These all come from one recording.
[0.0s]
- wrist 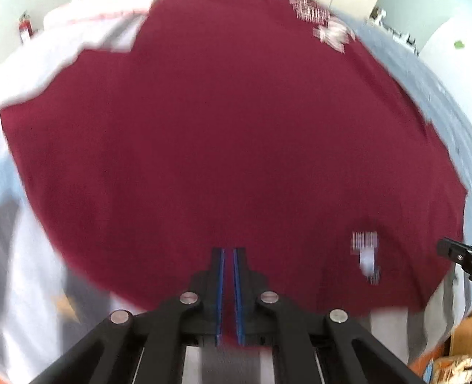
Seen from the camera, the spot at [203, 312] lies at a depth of 2.9 in.
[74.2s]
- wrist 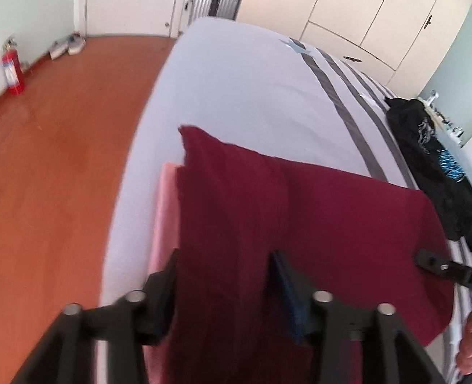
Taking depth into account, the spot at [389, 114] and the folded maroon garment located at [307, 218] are 19.6 in apart.
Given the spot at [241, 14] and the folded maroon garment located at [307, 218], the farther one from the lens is the spot at [241, 14].
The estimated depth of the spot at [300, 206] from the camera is 5.9 in.
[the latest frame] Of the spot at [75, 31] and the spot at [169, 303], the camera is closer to the spot at [169, 303].
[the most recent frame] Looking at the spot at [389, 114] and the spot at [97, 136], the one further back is the spot at [97, 136].
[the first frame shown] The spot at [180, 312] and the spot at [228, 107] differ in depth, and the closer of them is the spot at [180, 312].
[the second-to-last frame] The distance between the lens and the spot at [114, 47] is 8.5 in.
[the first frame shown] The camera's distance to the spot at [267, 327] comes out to 2.7 in.
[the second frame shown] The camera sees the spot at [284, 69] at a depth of 15.1 in.
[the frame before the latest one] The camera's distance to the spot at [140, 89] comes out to 7.2 in.
